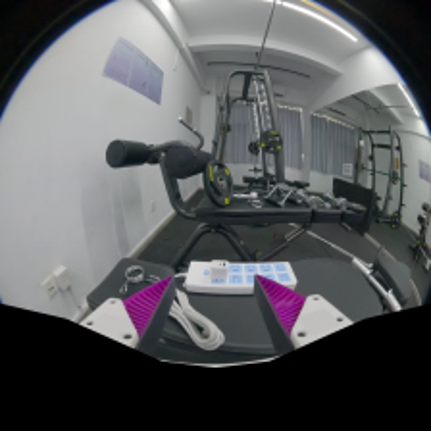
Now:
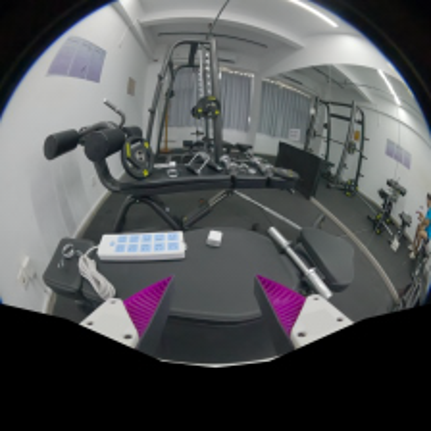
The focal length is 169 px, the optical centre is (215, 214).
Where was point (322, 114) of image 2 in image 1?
[366, 145]
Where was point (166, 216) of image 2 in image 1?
[240, 249]
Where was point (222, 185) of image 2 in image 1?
[302, 219]
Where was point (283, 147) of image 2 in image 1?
[338, 183]
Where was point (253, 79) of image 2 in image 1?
[301, 114]
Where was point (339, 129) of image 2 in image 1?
[382, 159]
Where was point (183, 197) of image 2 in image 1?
[246, 233]
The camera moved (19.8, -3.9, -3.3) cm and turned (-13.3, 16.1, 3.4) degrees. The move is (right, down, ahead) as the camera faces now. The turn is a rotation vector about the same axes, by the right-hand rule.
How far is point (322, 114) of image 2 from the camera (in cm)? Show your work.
In image 1: (366, 145)
Lens distortion: too large to triangulate
Depth ~ 358.6 cm
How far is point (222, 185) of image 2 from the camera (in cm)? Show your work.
In image 1: (302, 219)
Lens distortion: too large to triangulate
Depth ~ 97.6 cm
